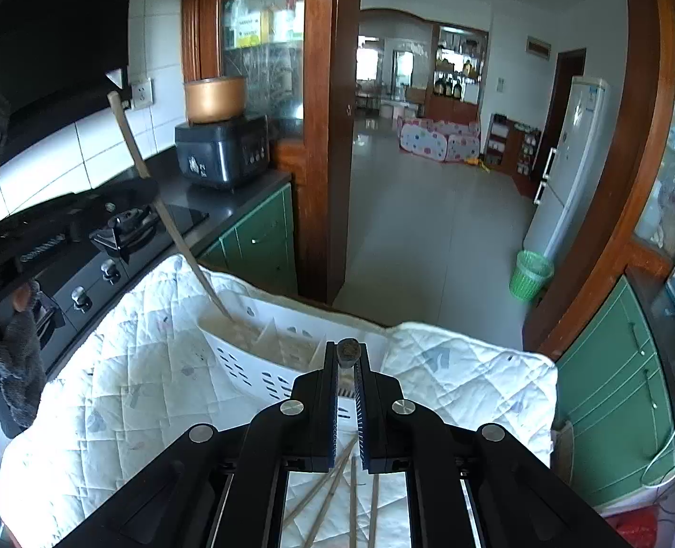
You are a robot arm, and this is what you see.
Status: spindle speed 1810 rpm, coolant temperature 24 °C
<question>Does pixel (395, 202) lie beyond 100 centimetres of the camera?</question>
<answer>Yes</answer>
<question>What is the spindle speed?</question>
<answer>1810 rpm</answer>
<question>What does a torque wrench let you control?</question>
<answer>How tightly a fastener is turned</answer>
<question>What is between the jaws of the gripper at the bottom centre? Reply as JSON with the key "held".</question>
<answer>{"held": "wooden stick"}</answer>
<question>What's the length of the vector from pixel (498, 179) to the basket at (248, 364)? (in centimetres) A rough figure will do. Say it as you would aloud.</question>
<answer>Three hundred ninety-three centimetres</answer>
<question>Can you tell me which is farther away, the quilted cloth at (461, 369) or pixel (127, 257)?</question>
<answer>Pixel (127, 257)</answer>
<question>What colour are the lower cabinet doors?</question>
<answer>The lower cabinet doors are green.</answer>
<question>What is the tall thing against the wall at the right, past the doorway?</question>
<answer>It is a refrigerator.</answer>
